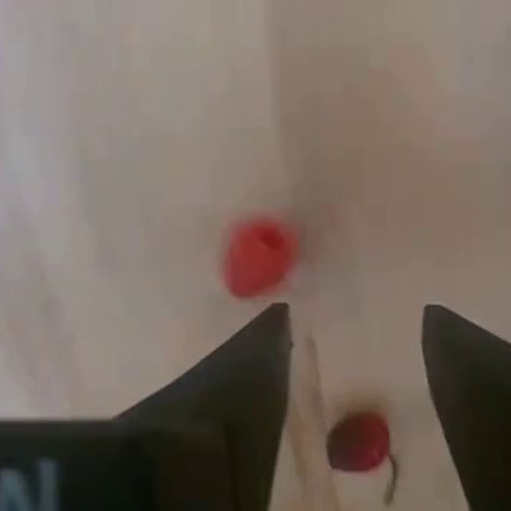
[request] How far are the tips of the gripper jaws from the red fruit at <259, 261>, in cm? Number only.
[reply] 4.9
